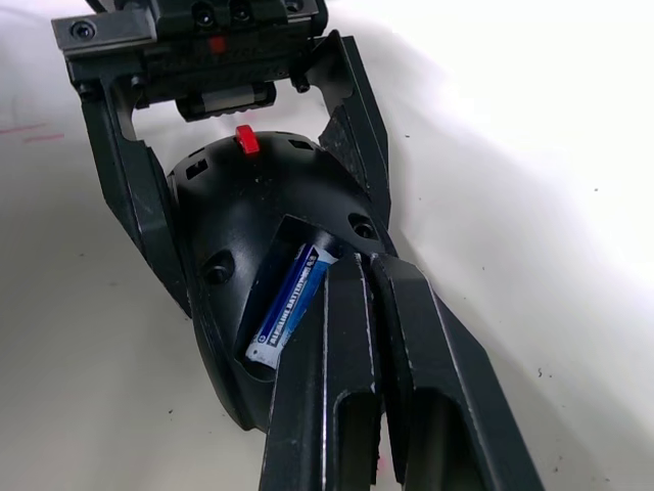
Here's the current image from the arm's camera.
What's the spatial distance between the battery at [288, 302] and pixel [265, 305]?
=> roughly 6 mm
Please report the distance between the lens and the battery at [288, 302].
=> roughly 99 mm
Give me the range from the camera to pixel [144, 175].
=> roughly 108 mm
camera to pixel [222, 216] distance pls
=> roughly 110 mm
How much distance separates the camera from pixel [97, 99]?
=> roughly 110 mm
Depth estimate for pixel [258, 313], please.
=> roughly 99 mm
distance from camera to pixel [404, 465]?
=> roughly 63 mm
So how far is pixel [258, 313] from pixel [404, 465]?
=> roughly 50 mm
